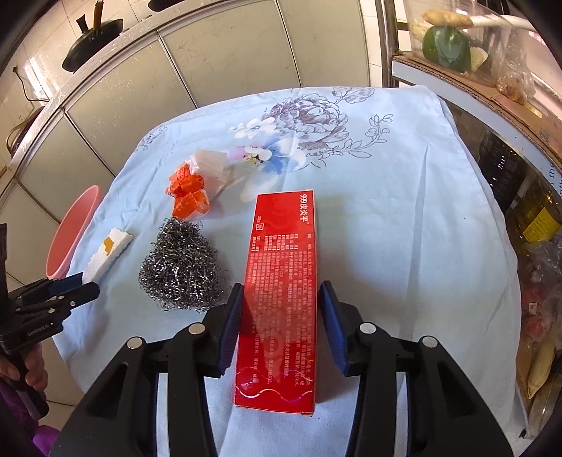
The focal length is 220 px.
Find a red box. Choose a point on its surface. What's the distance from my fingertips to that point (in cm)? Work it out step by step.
Where the fingertips would meet: at (283, 291), depth ≈ 12.9 cm
Red box: at (276, 360), depth ≈ 9.2 cm
Forward = object depth − fingertip depth = 9.2 − 12.9 = -3.7 cm
Right of the fingertips ≈ -0.4 cm
Down from the fingertips ≈ 2.6 cm
Straight-line distance = √(forward² + right² + down²) = √((-3.7)² + (-0.4)² + 2.6²) = 4.5 cm
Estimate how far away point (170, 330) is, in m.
0.14
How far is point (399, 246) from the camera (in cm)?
13.1
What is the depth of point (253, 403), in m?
0.08
